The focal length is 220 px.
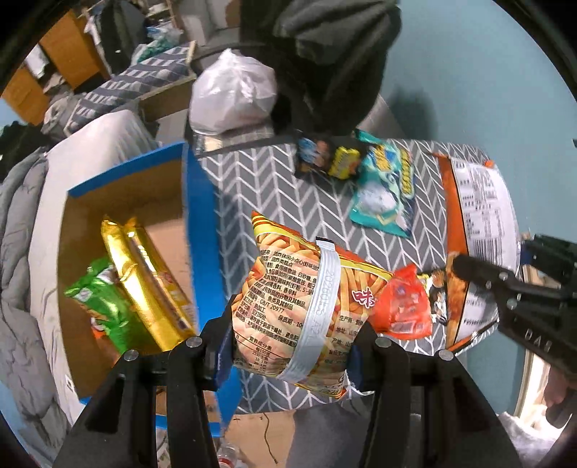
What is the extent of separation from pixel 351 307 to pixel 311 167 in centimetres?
22.4

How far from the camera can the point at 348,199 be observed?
30.5 centimetres

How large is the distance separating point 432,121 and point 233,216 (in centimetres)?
65.5

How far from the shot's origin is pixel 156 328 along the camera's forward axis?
19.5 cm

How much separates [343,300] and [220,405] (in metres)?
0.155

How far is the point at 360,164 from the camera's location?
0.848 feet

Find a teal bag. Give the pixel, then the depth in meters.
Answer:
(386, 187), 0.288 meters

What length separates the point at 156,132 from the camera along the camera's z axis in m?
1.176

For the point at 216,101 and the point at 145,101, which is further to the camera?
the point at 145,101

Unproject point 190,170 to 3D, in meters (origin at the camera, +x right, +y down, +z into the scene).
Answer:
(-0.100, -0.074, 0.205)

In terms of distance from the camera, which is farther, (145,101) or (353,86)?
(145,101)

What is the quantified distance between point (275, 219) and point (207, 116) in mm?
403

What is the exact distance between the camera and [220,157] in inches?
12.68

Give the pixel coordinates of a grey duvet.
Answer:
(22, 252)

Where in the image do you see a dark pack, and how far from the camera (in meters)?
[312,158], 0.257 meters

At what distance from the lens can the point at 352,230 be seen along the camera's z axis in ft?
0.964

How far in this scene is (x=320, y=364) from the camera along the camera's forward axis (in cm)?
8.2

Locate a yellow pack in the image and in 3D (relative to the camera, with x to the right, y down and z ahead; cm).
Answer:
(344, 162), at (7.1, -9.8, 25.3)

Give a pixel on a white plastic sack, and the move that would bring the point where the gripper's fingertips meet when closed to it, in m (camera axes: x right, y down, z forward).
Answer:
(231, 94), offset (-0.142, -0.413, 0.328)

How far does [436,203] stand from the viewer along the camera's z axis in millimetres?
305

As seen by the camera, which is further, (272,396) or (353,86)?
(353,86)

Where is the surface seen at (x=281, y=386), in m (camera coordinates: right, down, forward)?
(-0.008, 0.185, 0.241)

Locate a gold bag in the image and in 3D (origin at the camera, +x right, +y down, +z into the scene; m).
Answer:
[141, 277], at (-0.171, 0.041, 0.217)
